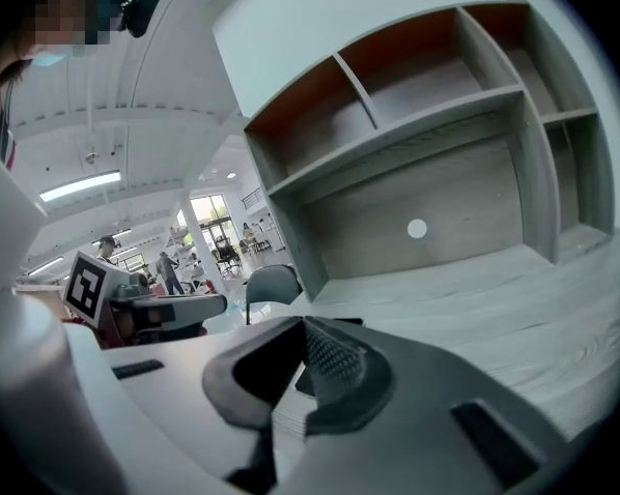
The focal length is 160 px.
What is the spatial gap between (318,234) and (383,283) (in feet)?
0.80

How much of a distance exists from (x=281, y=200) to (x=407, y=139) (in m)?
0.35

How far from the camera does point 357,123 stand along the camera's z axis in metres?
0.33

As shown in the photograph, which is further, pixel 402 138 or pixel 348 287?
pixel 348 287

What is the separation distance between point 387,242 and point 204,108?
258.9 cm

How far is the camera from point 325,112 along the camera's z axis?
0.35 meters

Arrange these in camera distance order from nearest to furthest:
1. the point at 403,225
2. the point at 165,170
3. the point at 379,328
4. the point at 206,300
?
1. the point at 206,300
2. the point at 379,328
3. the point at 403,225
4. the point at 165,170

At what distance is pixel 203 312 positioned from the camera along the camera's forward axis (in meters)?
0.14

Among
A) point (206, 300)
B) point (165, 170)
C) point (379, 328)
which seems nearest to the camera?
point (206, 300)

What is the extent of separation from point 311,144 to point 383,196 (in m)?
0.25

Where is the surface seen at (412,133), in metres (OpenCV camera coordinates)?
(0.212, -0.232, 0.245)

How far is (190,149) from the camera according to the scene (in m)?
2.04

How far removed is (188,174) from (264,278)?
11.375 feet

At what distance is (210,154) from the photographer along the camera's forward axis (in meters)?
2.12

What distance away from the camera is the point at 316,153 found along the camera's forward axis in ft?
1.35

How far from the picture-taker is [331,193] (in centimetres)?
43.2

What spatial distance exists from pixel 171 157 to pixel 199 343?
136.14 inches

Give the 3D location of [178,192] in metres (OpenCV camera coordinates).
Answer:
(-3.039, -1.268, 2.843)

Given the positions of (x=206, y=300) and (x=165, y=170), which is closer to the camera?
(x=206, y=300)

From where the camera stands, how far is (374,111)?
29.6 centimetres

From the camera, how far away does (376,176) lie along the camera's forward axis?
0.36 meters

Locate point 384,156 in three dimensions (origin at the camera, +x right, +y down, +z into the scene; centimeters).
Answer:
(17.7, -21.3, 32.0)
